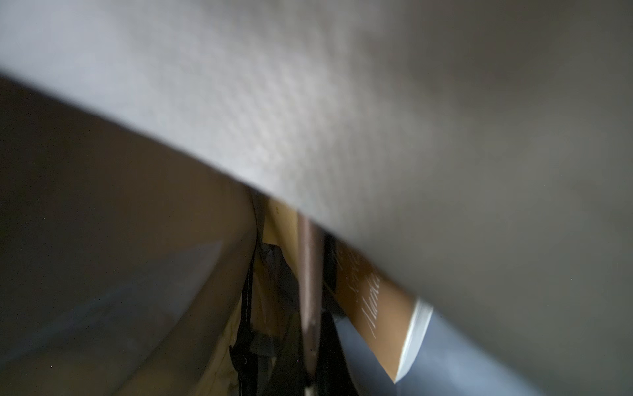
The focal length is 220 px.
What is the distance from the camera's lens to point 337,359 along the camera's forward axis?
0.067 meters

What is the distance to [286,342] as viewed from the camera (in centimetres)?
7.5

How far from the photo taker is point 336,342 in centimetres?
7.4

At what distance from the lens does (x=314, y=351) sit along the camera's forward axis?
72 millimetres

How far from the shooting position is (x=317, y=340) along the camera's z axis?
0.072 metres

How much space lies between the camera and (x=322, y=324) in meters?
0.083

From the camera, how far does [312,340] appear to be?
7.1cm
